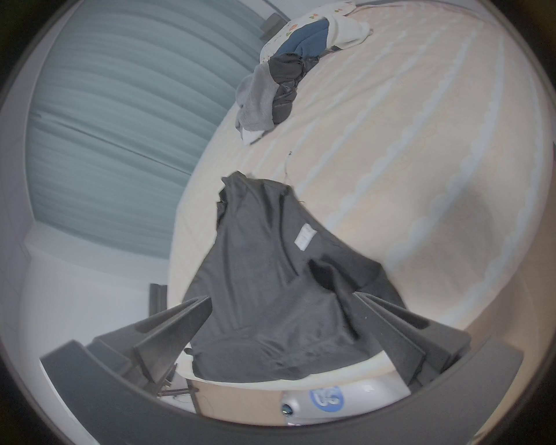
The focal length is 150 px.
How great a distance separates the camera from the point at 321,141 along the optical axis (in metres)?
0.22

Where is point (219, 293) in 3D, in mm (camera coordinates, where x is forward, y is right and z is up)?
(312, -133, -161)

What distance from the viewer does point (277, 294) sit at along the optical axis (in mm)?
200

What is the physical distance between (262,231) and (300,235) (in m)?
0.08

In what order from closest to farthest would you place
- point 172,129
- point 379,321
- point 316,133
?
point 379,321 → point 316,133 → point 172,129

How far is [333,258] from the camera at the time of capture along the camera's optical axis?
155 millimetres

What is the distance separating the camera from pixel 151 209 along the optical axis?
150.7 cm

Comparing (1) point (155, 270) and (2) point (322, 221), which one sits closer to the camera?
(2) point (322, 221)

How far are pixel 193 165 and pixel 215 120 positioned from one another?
518 mm

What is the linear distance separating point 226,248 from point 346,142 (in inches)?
12.36

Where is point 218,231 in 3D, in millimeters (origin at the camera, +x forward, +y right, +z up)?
(390, -160, -25)

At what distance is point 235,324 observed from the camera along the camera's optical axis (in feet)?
0.80

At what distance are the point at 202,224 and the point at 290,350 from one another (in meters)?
0.50

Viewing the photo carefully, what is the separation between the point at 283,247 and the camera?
0.708 feet

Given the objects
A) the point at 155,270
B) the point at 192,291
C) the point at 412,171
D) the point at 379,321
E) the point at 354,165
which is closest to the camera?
the point at 379,321

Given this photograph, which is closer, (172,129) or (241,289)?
(241,289)

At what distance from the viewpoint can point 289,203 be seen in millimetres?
228

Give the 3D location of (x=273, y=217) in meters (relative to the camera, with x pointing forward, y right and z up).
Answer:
(0.247, -0.007, 0.008)

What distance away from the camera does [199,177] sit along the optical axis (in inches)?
35.04

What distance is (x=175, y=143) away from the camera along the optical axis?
118.5 cm

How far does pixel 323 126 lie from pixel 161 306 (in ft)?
8.40

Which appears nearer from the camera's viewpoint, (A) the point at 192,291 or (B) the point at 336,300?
(B) the point at 336,300

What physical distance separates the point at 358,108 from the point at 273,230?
23.6cm
